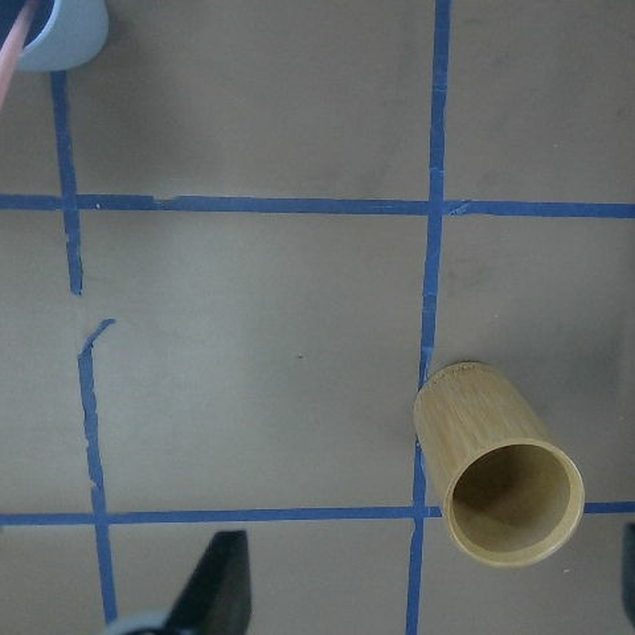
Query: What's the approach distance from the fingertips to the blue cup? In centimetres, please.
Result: approximately 16.8 cm
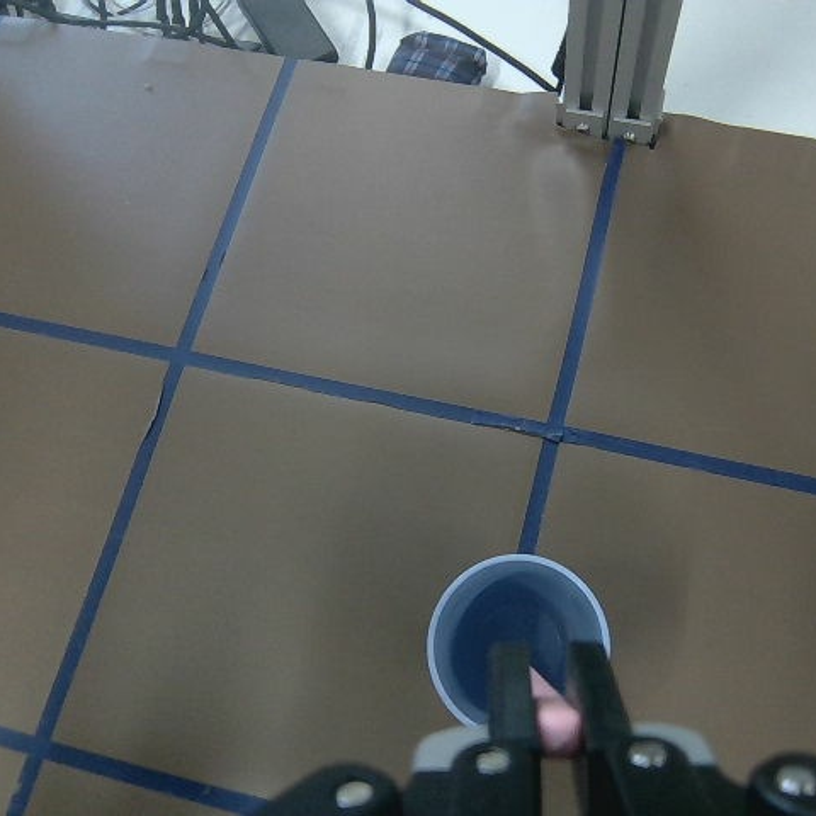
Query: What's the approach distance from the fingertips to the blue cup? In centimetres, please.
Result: approximately 26.2 cm
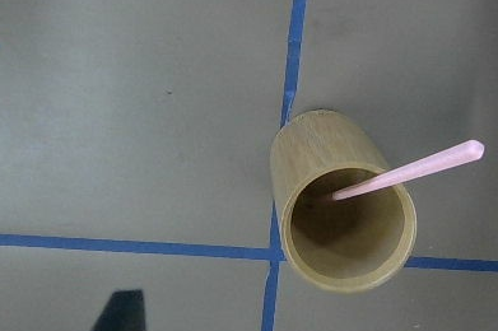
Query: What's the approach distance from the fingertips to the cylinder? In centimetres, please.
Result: approximately 23.5 cm
